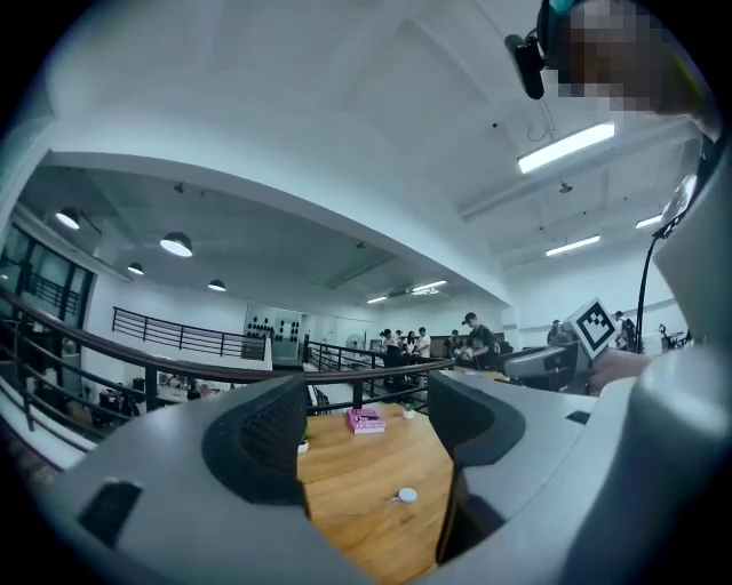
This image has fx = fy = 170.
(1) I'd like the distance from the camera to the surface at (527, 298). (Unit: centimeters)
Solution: In this image, the depth of the surface at (527, 298) is roughly 374.4 cm.
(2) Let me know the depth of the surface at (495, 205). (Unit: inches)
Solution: The surface at (495, 205) sits 93.5 in from the camera.
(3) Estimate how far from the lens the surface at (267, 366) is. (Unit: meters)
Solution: The distance from the camera to the surface at (267, 366) is 4.568 m.
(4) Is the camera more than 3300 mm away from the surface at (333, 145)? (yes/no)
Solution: no
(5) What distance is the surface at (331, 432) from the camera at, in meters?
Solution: From the lens, the surface at (331, 432) is about 0.676 m away.
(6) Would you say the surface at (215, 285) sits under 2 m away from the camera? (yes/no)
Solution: no
